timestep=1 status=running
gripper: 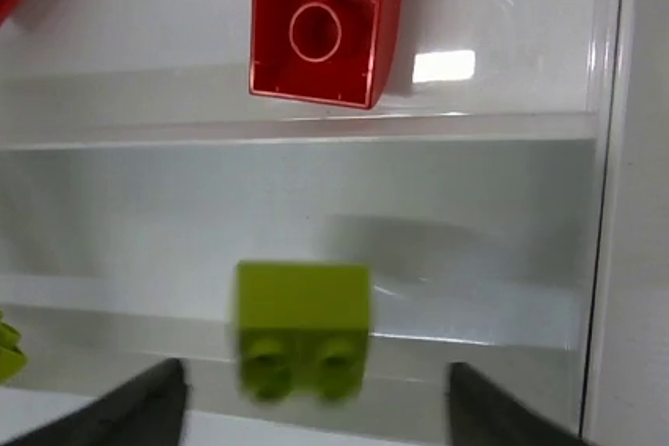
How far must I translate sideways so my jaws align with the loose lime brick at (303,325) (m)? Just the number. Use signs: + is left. +0.002
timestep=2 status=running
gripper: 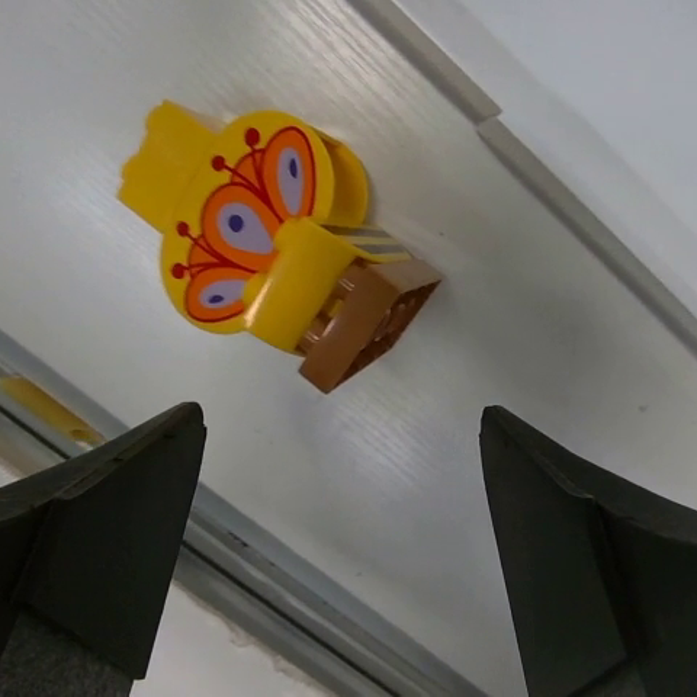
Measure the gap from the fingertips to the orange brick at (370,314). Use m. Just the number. 0.031
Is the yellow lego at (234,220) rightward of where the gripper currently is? no
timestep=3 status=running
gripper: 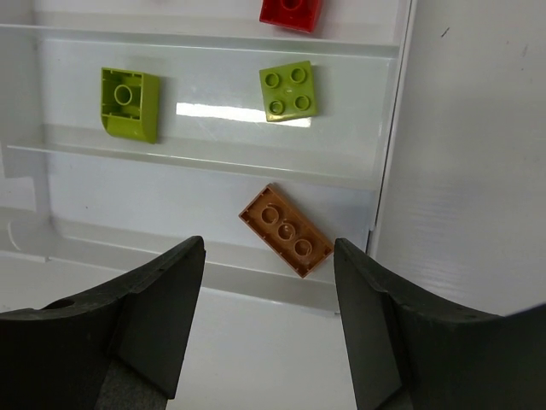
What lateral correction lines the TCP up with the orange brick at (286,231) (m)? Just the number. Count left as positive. -0.009
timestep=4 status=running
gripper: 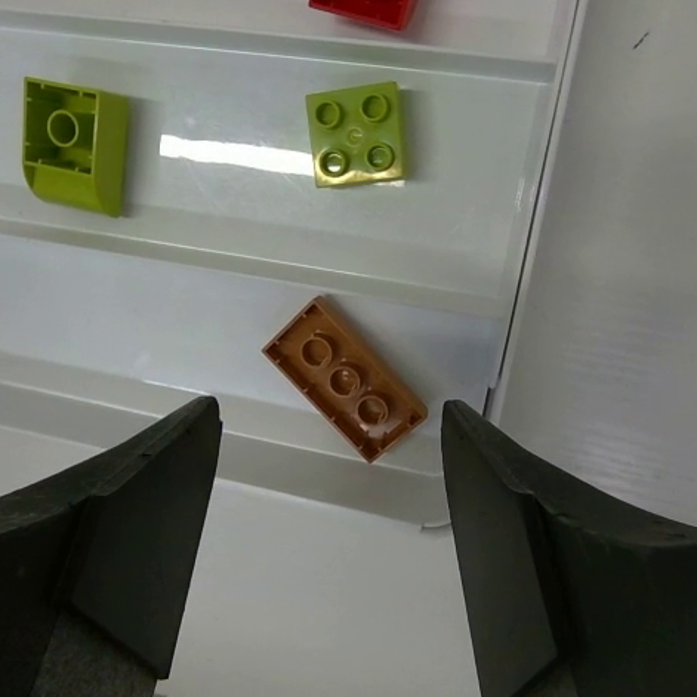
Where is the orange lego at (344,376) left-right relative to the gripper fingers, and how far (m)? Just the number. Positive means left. -0.003
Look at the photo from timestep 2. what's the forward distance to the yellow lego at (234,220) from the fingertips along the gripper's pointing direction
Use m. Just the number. 0.041
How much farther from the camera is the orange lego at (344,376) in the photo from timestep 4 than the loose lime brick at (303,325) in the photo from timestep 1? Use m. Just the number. 0.097
